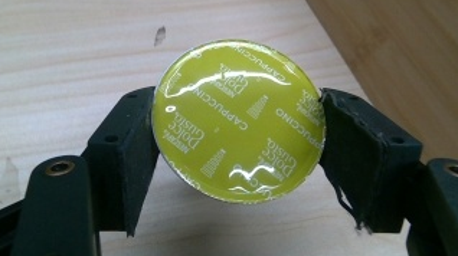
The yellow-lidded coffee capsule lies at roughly 8.2 cm from the camera.
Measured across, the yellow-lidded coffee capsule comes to 4.6 cm.
